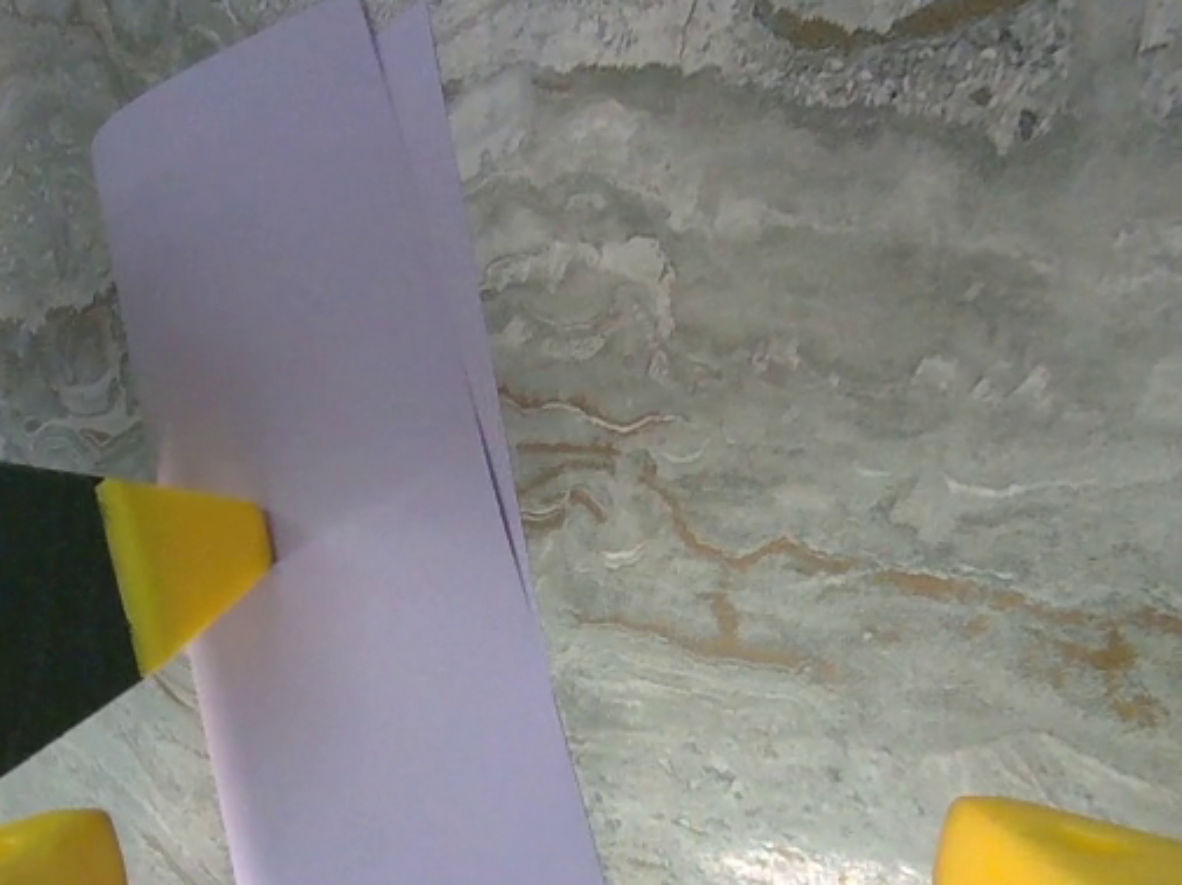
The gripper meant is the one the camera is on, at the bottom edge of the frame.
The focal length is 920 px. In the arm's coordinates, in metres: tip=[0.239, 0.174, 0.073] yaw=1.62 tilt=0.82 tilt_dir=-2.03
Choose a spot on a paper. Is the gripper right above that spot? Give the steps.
Paper: at (416, 865)
Going straight down, the gripper lands at: (799, 713)
Error right in the picture ≈ -0.080 m
Error up in the picture ≈ -0.046 m
Picture right, in the arm's axes = (cos(yaw), sin(yaw)) = (cos(1.62), sin(1.62)) = (-0.049, 0.999)
Picture up, in the arm's axes = (-sin(yaw), cos(yaw)) = (-0.999, -0.049)
Move = error right × picture right + error up × picture up = -0.080 × (-0.049, 0.999) + (-0.046) × (-0.999, -0.049) = (0.050, -0.078) m
New position = tip + move = (0.239, 0.174) + (0.050, -0.078) = (0.289, 0.096) m
Distance to move = √(0.050² + (-0.078)²) = 0.093 m
Lined up (within 0.02 m)? 0.093 ≥ 0.02, so no
